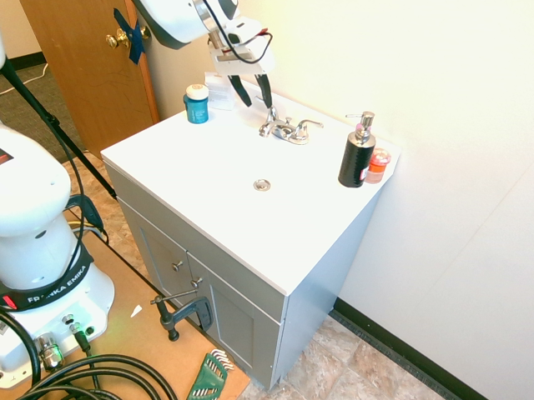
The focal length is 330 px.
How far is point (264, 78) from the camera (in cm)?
79.7
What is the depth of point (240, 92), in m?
0.88
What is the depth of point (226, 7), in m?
0.64
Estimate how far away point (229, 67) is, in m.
0.83
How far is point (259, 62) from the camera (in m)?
0.74
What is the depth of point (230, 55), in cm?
80.1
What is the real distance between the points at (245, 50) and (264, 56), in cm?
4.8
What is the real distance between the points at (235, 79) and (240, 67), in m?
0.07
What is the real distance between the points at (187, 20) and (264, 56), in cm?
17.8
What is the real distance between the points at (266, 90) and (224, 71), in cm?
13.3
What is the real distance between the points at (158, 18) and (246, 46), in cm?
18.7
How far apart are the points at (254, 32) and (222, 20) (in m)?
0.09
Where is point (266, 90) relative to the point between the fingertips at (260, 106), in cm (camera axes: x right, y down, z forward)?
1.6, -2.0, -6.9
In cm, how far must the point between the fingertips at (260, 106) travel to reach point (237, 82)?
8.5
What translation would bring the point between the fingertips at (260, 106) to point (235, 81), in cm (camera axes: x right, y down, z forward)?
-6.5, -6.1, -1.6
